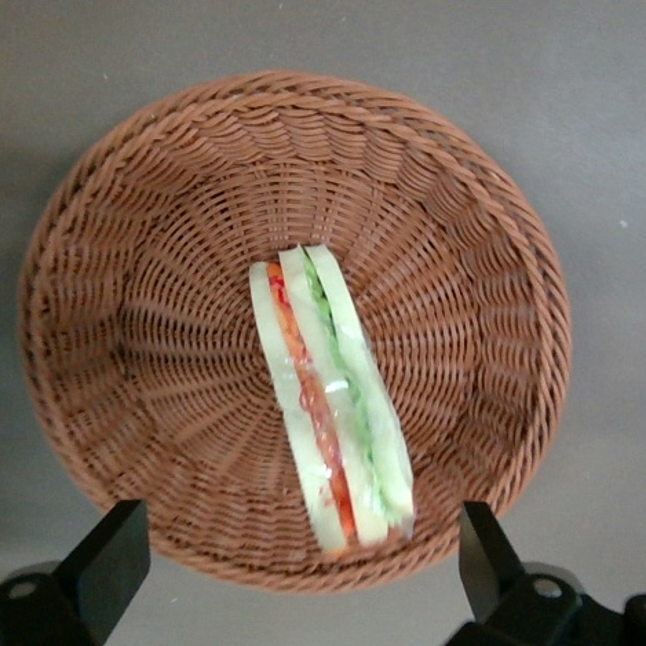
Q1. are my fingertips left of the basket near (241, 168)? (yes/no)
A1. no

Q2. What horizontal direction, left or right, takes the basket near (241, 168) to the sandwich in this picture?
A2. right

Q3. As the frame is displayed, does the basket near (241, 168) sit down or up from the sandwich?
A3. up

